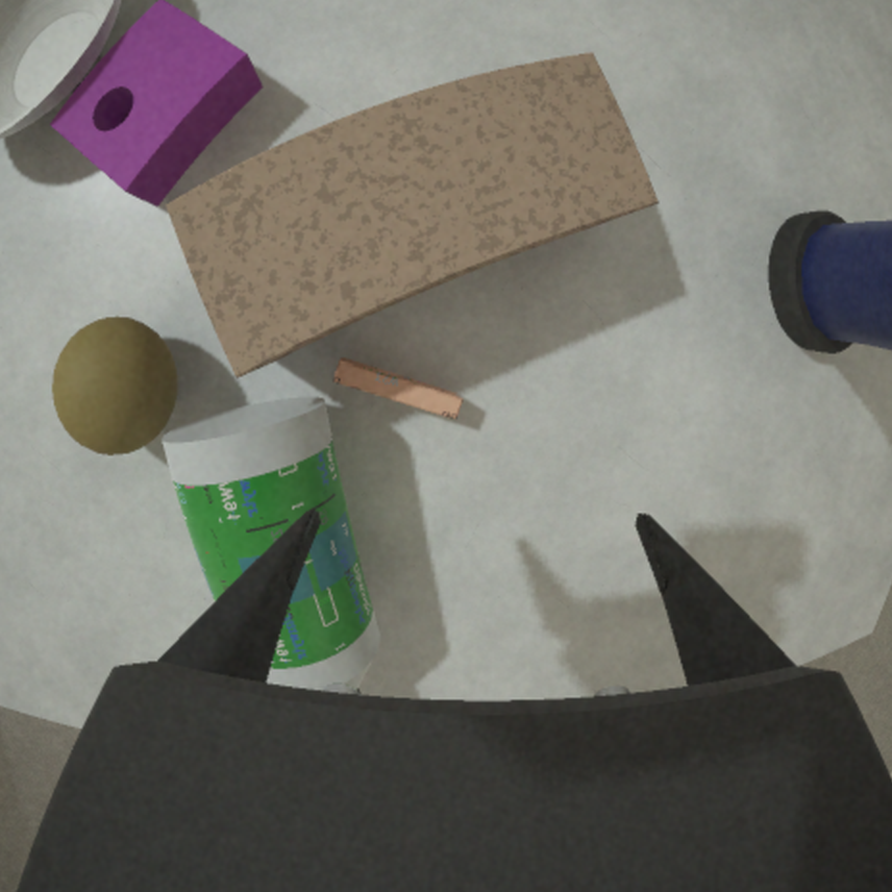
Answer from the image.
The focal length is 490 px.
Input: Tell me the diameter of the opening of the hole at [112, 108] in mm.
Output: 21 mm
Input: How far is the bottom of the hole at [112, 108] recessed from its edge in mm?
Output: 24 mm
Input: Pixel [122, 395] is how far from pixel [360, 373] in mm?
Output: 95 mm
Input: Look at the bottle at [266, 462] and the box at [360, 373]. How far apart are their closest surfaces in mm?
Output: 8 mm
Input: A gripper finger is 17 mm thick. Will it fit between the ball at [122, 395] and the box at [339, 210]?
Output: yes
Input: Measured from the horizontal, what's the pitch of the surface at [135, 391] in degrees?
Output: 48 deg
